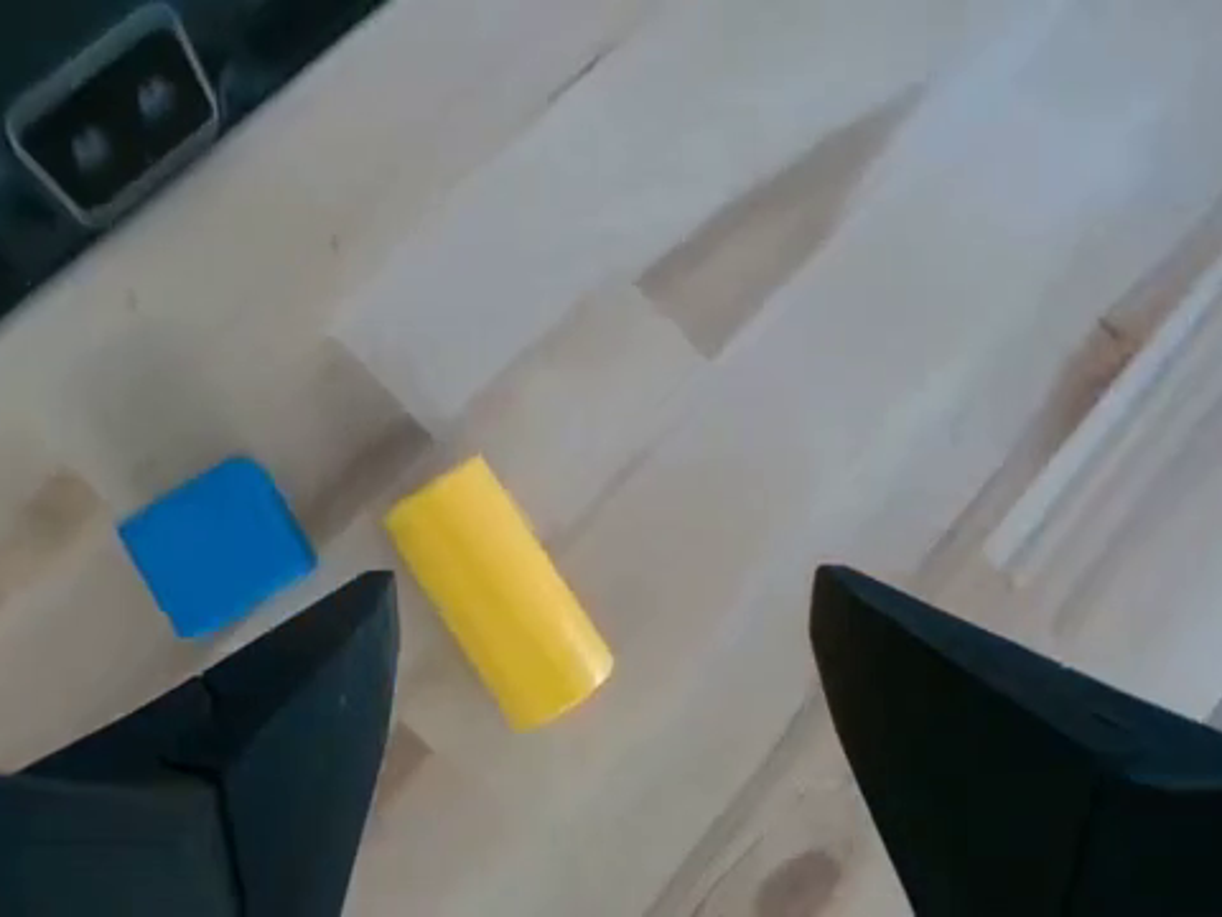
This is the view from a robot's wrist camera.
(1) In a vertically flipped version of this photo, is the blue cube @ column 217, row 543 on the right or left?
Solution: left
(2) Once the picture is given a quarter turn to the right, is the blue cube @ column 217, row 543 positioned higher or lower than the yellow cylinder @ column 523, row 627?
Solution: higher
